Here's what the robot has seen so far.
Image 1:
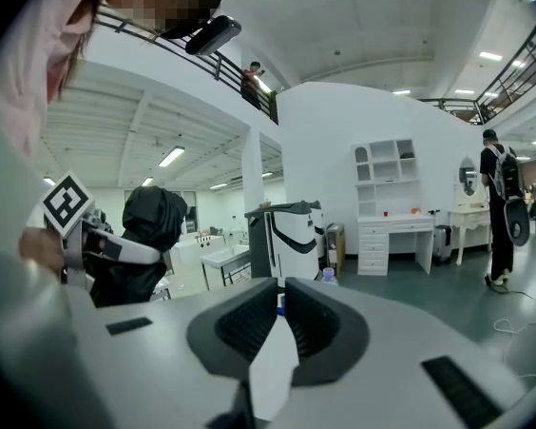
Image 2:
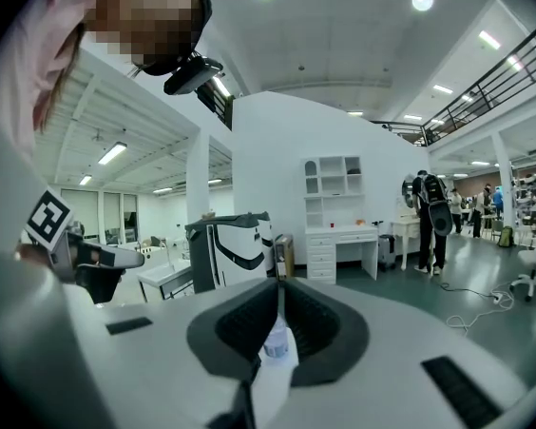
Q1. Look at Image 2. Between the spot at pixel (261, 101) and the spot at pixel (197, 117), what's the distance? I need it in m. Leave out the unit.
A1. 1.52

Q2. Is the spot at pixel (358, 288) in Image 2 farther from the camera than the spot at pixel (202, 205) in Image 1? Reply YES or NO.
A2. NO.

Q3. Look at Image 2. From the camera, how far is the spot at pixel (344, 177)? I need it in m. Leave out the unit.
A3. 2.06

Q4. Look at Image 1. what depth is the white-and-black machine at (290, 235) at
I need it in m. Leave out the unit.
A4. 1.33

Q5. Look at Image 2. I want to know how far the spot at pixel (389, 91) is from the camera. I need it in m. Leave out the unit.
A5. 3.57

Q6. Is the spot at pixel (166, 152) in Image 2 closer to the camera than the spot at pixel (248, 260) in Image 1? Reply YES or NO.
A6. NO.

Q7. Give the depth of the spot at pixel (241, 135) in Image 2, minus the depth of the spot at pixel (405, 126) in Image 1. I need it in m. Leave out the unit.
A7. 1.20

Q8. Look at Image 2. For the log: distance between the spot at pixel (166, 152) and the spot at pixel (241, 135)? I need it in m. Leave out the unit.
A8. 1.63

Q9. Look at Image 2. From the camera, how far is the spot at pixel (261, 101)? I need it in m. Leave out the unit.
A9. 2.53

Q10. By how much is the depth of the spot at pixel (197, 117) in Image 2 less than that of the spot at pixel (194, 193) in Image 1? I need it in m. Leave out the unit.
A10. 4.16

